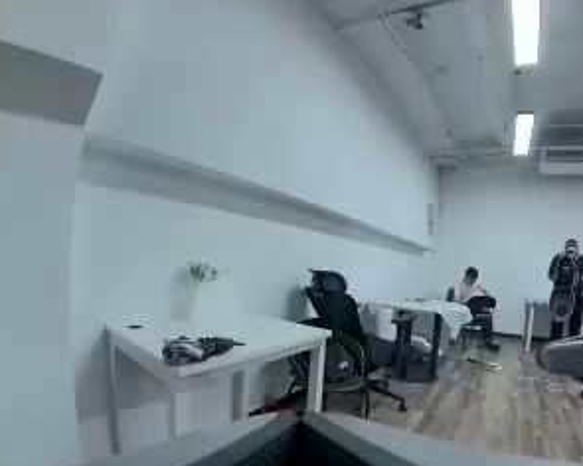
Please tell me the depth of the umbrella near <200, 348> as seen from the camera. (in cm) about 79 centimetres
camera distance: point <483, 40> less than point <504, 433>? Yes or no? no
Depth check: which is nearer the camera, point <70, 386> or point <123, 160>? point <70, 386>
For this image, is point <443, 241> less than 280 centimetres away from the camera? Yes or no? no
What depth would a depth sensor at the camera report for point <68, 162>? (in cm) about 86 centimetres
